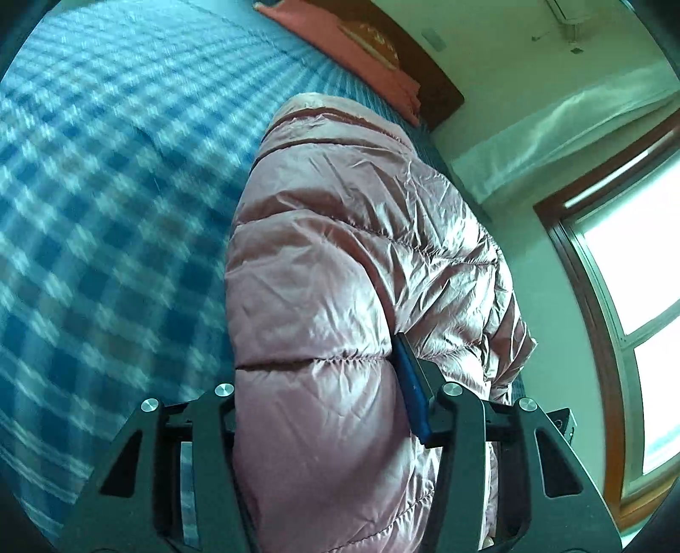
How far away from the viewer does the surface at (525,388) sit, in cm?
~62 centimetres
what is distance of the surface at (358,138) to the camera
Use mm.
~127 millimetres
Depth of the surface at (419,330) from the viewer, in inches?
~5 inches
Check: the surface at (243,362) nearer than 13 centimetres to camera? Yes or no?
Yes
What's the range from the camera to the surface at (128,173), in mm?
~153 millimetres
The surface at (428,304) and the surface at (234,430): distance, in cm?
~10 centimetres
